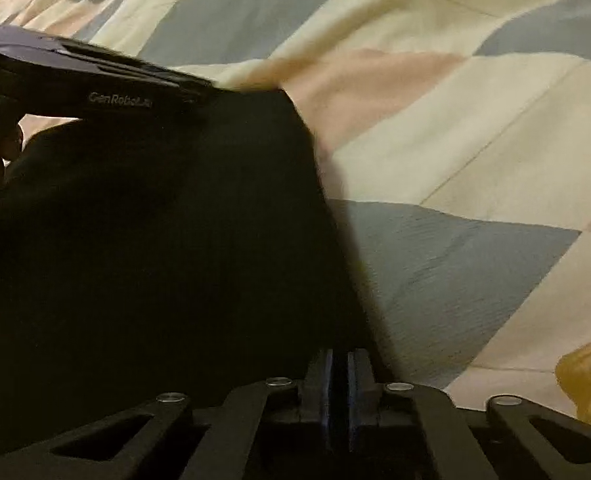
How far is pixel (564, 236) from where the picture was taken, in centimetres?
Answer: 18 cm.
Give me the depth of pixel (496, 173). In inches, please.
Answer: 8 in.
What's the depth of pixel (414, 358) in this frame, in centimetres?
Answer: 17 cm.
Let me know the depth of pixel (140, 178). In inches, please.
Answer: 8 in.
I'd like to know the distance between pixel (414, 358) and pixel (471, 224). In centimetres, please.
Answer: 6 cm.
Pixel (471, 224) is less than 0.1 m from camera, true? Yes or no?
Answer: No.
